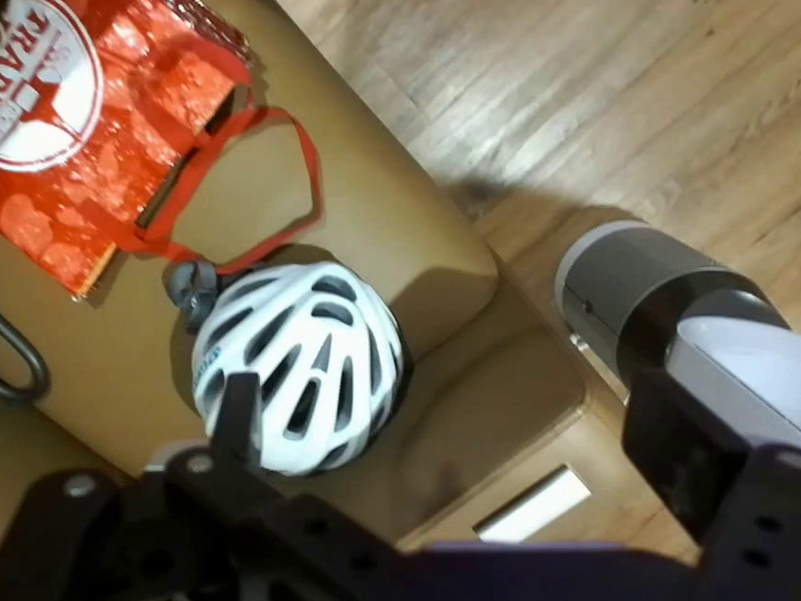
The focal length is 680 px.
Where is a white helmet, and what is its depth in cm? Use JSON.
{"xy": [301, 329], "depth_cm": 60.6}
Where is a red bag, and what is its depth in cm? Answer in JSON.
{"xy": [108, 72], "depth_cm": 60.7}
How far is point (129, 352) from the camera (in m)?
0.739
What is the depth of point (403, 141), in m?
1.143
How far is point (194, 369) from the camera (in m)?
0.683
